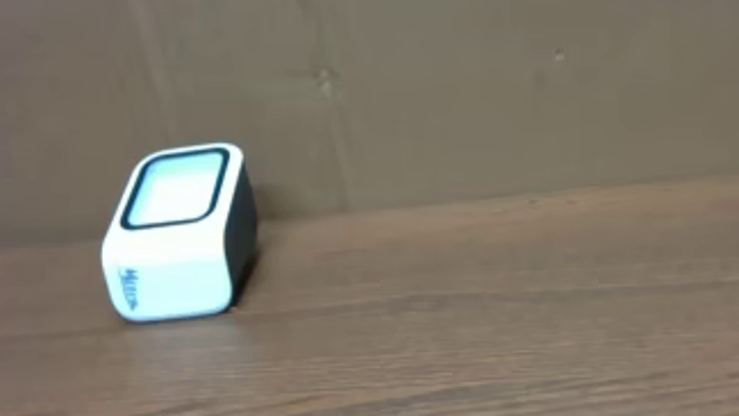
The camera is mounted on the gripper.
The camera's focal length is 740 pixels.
As seen in the photo, which lies farther from the camera: the spot at (594, 398) or the spot at (701, 112)?
Answer: The spot at (701, 112).
When you look at this photo, can you tell me which of the two, the spot at (499, 76) or the spot at (328, 414), is positioned farther away from the camera that took it?
Answer: The spot at (499, 76).
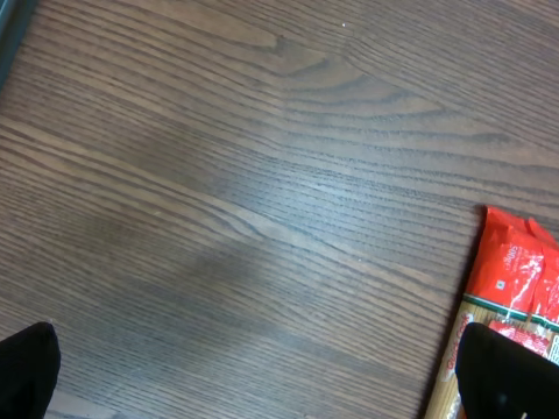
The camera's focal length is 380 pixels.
As seen in the photo, which lies farther from the camera: the spot at (479, 375) or the spot at (531, 149)?
Answer: The spot at (531, 149).
